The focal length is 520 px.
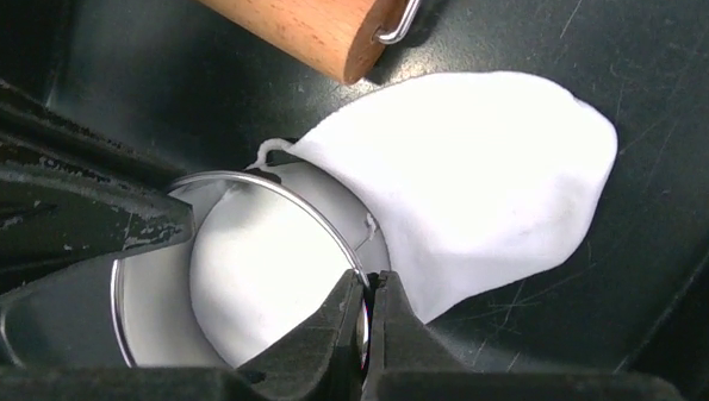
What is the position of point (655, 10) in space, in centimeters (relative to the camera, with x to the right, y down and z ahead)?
(7.6, -4.8, 12.6)

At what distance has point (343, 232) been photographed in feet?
0.49

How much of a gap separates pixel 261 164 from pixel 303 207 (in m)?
0.03

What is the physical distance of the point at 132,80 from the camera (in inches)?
7.08

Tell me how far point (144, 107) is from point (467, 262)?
0.391 ft

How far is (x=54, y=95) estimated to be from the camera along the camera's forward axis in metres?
0.19

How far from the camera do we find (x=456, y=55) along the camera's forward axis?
0.14m

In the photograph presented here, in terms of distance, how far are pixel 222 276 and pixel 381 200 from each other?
0.06 meters

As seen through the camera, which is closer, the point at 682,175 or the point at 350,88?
the point at 682,175

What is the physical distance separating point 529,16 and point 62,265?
0.14m

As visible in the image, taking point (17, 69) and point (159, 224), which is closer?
point (159, 224)

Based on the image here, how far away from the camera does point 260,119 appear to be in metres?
0.17

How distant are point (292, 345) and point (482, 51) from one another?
96mm

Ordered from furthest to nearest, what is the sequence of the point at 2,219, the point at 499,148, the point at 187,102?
the point at 187,102 → the point at 499,148 → the point at 2,219

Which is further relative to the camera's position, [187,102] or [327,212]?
[187,102]

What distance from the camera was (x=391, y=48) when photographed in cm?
14.9

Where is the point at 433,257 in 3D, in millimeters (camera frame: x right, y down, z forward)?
(24, 17, 153)

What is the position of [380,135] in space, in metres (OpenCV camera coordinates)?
(0.008, -0.019, 0.148)

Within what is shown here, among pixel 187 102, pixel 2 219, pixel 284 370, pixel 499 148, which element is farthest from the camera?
pixel 187 102

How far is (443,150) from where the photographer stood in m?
0.14

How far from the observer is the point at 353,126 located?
14.9 centimetres

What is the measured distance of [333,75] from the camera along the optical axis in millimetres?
135

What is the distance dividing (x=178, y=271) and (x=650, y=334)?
0.15 metres
